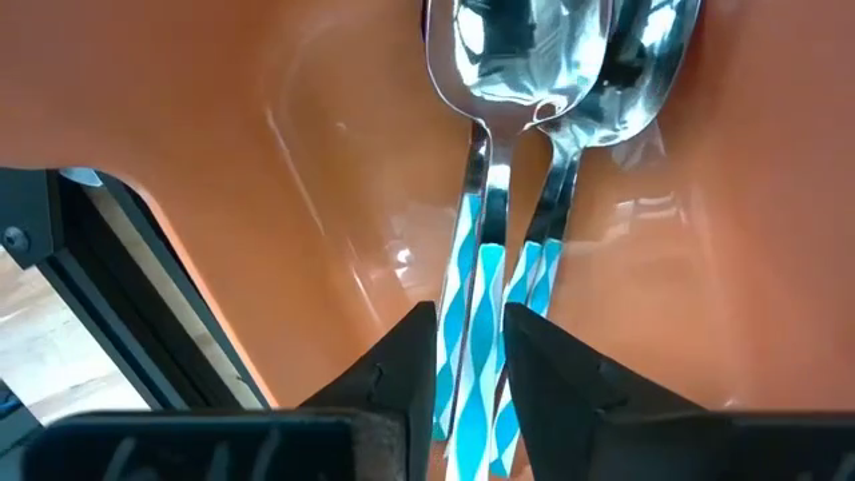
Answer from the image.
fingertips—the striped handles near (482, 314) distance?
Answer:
About 0.3 cm from the striped handles near (482, 314).
